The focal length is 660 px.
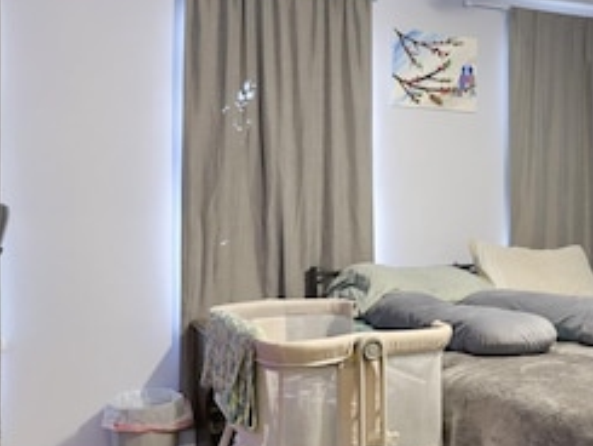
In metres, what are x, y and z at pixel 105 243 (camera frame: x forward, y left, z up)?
(3.11, 0.85, -0.09)

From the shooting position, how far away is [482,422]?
65.4 inches

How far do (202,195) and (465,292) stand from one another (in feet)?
4.27

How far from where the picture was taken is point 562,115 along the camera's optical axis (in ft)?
12.0

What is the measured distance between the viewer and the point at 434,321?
2.19 m

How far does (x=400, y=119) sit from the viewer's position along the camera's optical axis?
3.50 m

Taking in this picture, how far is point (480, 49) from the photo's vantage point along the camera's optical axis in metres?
3.62

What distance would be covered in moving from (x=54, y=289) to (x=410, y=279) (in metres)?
1.59

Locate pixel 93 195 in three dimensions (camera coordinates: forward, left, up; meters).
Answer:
(3.10, 0.90, 0.13)

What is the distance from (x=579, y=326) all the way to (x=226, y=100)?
1893 mm

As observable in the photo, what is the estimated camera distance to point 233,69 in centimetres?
317

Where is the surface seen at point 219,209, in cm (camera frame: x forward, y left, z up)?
(316, 35, 6)

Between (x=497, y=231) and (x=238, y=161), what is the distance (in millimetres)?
1525

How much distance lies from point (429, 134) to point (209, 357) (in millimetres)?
1877

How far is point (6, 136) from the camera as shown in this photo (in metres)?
2.99

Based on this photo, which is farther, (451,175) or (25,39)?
(451,175)

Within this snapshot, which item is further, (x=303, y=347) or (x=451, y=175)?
(x=451, y=175)

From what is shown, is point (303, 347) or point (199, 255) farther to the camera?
point (199, 255)

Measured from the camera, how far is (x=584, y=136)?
3702 mm

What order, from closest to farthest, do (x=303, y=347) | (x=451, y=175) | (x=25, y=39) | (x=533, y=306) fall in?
(x=303, y=347), (x=533, y=306), (x=25, y=39), (x=451, y=175)

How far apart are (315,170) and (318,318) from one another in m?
0.98

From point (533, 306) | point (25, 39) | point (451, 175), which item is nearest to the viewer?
point (533, 306)

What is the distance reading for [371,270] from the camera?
301 centimetres
